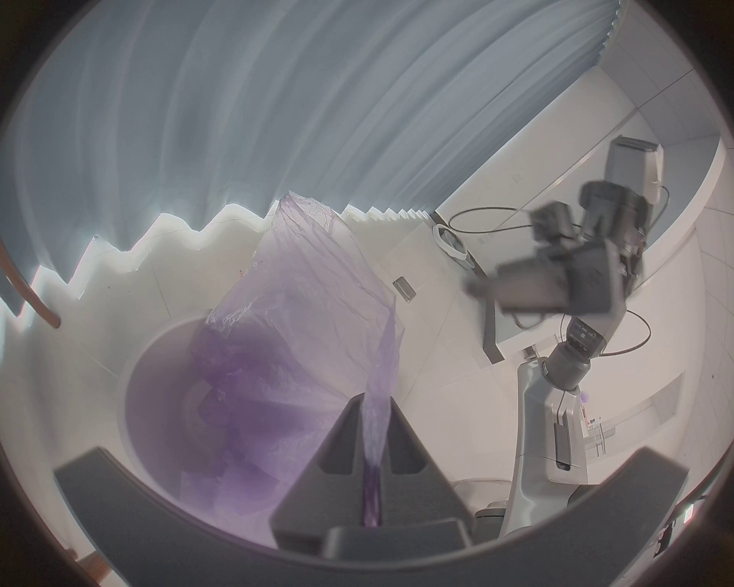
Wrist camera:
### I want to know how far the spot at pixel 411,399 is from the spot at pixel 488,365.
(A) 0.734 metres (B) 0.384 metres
(A) 0.734 metres

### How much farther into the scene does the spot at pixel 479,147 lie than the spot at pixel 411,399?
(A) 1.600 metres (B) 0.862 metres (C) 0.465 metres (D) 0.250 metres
(C) 0.465 metres

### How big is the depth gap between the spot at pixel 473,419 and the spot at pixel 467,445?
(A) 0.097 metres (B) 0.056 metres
(A) 0.097 metres

